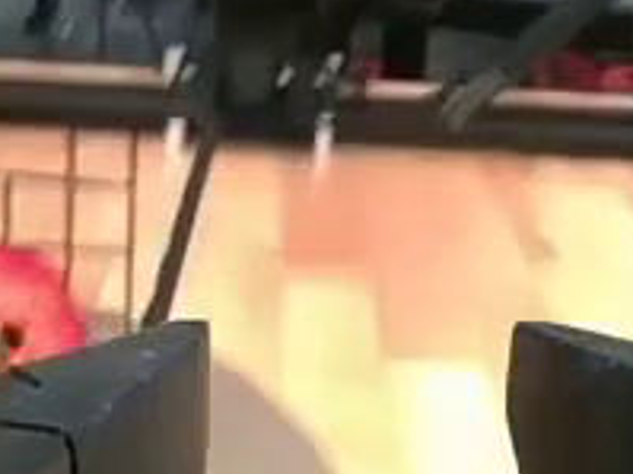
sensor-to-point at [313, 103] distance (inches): 30.3
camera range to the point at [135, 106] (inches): 30.1
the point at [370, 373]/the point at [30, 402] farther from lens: point at [370, 373]
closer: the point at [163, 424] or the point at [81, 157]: point at [163, 424]
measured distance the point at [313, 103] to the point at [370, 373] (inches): 13.1
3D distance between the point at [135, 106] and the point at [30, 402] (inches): 28.1
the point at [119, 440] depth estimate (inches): 2.8
